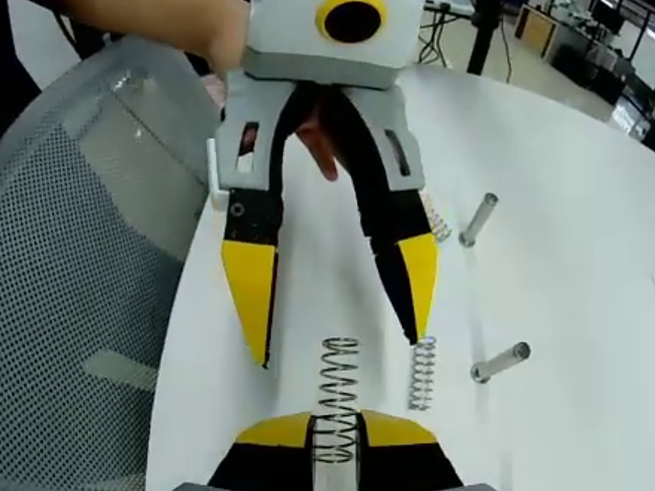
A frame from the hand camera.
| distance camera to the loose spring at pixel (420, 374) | 7.8 in. |
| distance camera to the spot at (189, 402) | 7.0 in. |
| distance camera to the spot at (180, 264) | 10.5 in. |
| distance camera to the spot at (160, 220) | 9.9 in. |
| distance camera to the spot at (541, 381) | 7.5 in. |
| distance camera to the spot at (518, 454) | 6.2 in. |
